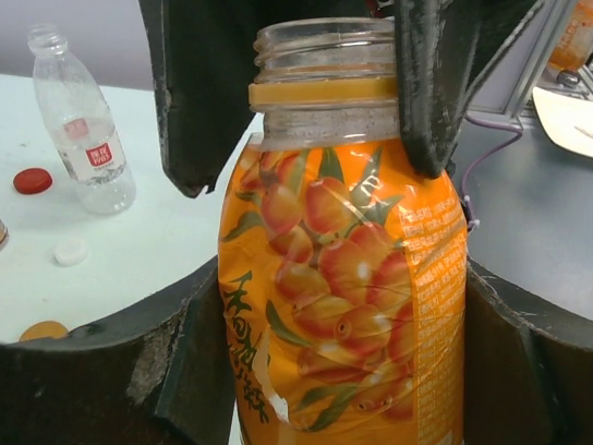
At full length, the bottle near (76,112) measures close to 8.7 inches.
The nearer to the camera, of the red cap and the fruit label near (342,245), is the fruit label.
